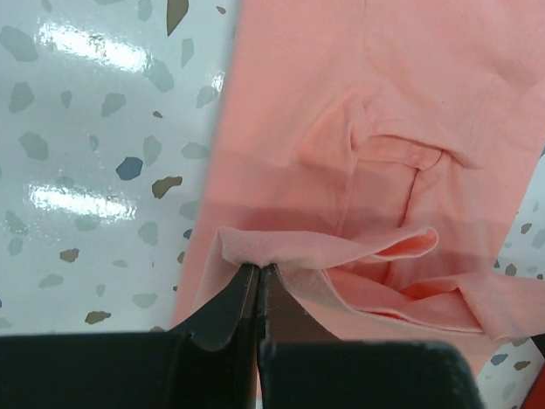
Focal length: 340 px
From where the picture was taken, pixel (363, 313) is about 19.5 cm away.
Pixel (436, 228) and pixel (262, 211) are 13.0 cm apart.
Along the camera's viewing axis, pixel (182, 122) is 19.7 cm out.
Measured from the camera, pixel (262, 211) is 21.7 cm away.
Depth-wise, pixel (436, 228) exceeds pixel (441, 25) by 4.0 cm.
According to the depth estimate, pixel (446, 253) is 25.5 cm from the camera.
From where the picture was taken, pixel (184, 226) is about 21.3 cm away.
